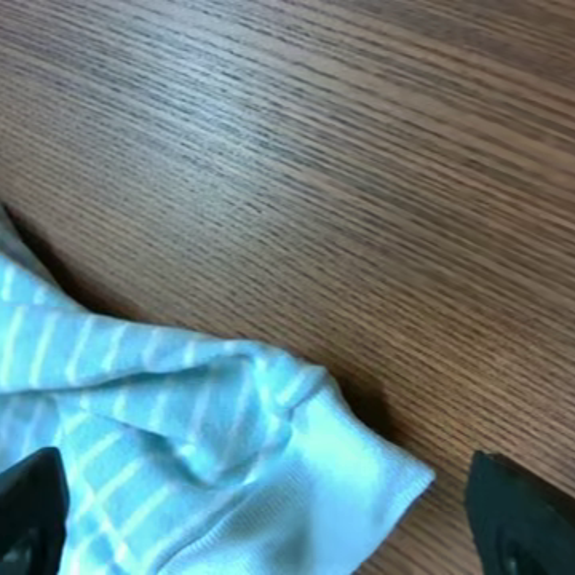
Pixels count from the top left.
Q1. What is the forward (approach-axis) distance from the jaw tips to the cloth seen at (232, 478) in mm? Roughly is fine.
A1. 26

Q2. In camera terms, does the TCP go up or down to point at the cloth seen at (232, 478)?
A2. down

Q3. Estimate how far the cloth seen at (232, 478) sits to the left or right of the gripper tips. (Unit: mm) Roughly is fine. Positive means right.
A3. -12

